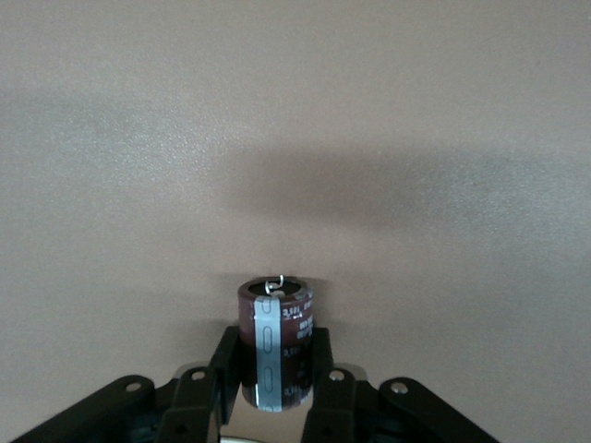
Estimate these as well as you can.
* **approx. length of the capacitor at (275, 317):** 5 cm
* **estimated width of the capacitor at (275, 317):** 3 cm
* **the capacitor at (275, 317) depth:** 14 cm
